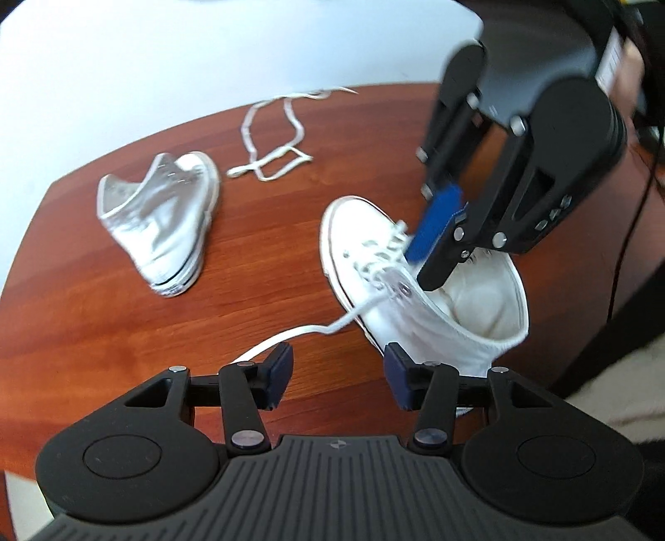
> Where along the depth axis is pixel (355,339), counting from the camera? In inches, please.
Around 11.4 in.
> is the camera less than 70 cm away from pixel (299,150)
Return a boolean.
True
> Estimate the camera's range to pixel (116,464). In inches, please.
Around 1.5 in.
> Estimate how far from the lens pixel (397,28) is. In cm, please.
Around 51.9 cm.
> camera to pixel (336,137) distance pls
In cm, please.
Around 48.7 cm.
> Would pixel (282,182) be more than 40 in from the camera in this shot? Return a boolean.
False
